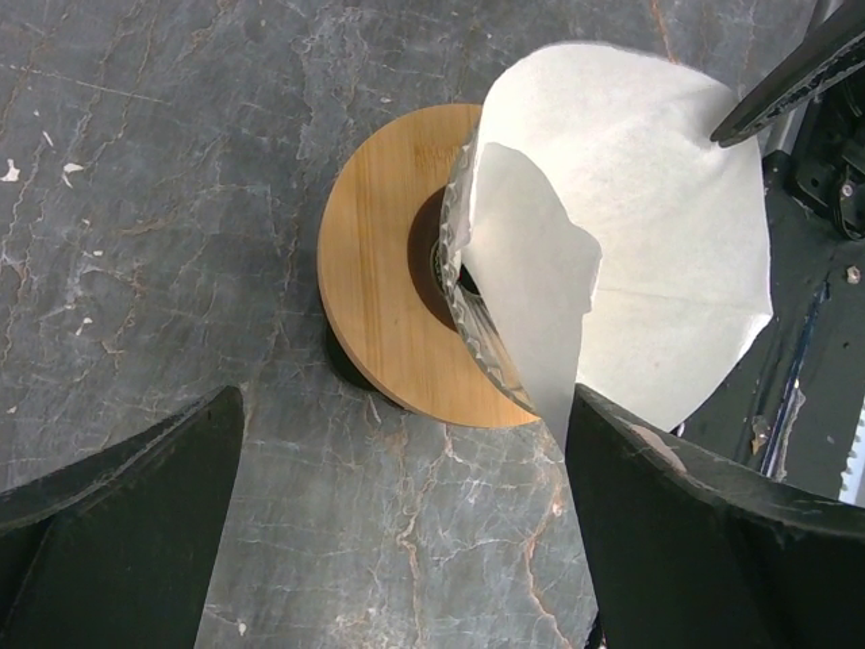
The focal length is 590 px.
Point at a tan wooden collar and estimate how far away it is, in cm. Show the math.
Position in the image: (380, 306)
Opposite edges: (386, 125), (439, 419)
Apparent span = √((439 - 386)² + (419 - 125)²) = 299 px
Real span ≈ 10.5 cm
Depth = focal length × real span / apparent span = 590 × 10.5 / 299 = 20.7 cm
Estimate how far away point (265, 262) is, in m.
0.28
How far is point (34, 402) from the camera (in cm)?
24.9
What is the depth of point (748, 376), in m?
0.35
